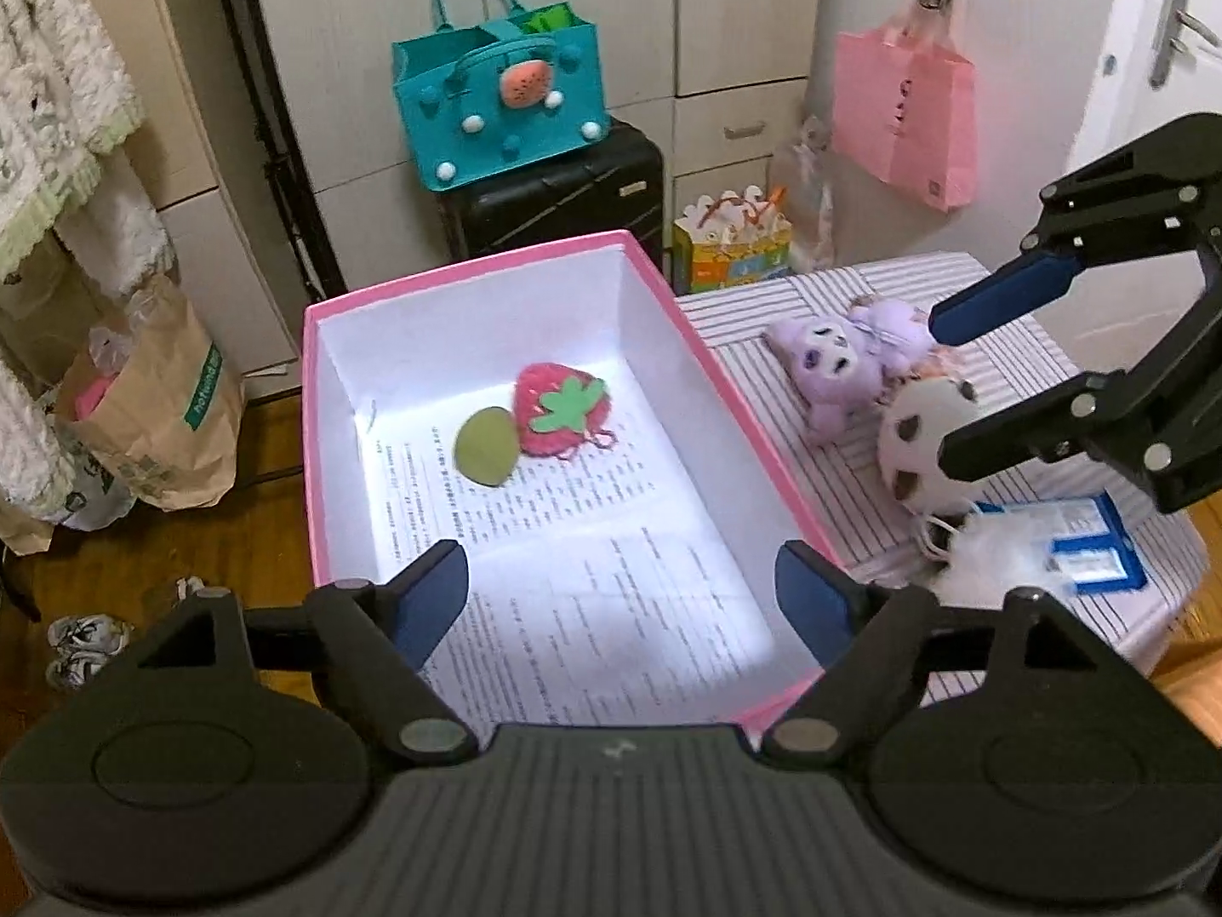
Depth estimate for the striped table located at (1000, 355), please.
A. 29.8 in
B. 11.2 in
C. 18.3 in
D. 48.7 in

C. 18.3 in

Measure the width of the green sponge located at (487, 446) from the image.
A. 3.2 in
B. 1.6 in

B. 1.6 in

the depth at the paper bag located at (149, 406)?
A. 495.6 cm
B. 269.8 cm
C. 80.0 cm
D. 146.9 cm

C. 80.0 cm

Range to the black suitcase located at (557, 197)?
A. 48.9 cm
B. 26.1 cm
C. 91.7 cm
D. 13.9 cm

C. 91.7 cm

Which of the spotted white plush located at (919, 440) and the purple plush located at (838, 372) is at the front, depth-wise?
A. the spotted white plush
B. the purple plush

A. the spotted white plush

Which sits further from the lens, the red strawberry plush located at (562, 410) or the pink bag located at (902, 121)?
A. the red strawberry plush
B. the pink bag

B. the pink bag

